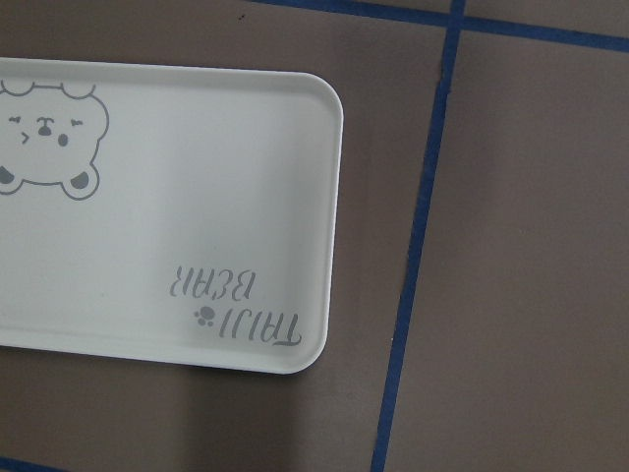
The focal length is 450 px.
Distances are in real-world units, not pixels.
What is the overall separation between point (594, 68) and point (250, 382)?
1.137 ft

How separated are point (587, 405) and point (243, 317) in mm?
265

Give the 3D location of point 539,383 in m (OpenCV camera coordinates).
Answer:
(0.166, 0.110, 0.338)

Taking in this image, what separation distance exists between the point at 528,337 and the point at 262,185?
0.751ft

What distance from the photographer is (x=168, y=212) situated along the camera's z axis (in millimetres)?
353

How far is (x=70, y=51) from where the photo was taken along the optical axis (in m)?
0.35

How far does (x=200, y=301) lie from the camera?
0.35 meters

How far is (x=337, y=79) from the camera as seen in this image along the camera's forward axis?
1.122 feet

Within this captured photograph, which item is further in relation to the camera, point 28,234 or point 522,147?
point 28,234

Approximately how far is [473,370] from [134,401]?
26.3 centimetres

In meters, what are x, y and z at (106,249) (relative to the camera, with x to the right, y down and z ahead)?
(-0.164, 0.012, 0.356)

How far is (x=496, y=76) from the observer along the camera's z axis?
0.34m

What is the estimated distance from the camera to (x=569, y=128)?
0.33 m

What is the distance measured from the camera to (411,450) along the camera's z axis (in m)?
0.34

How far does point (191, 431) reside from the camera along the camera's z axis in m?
0.35

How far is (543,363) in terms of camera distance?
33.7cm

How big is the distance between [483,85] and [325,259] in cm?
17.4

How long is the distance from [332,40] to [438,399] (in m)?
0.28

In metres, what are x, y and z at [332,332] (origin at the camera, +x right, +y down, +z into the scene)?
(0.013, 0.075, 0.346)
